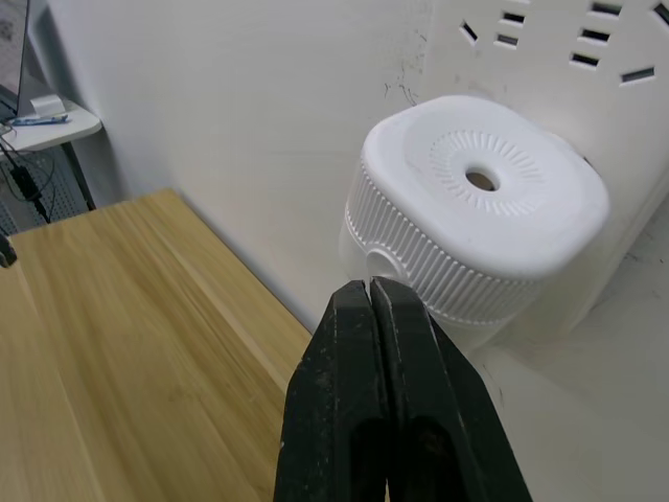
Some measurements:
Measure how far the small white side shelf at (75,128) and pixel (22,473) are from each other. In inches, please.
29.2
Measure how far pixel (522,286) and pixel (78,106) are from each other. In inches, please.
40.5
Measure how far pixel (523,152) and pixel (59,56) are from each other. In inches, please.
38.4
Measure how far pixel (253,17) and pixel (263,363) are from each other. In inches, please.
10.1
quick check: the small white side shelf at (75,128) or pixel (22,473) closer to cam?
pixel (22,473)
Camera distance of pixel (59,56), in inches?
31.3
How far is pixel (522,286) from where the picture was taken, in inches?
3.4
Looking at this photo, what's the depth of pixel (78,106), in inches?
34.1
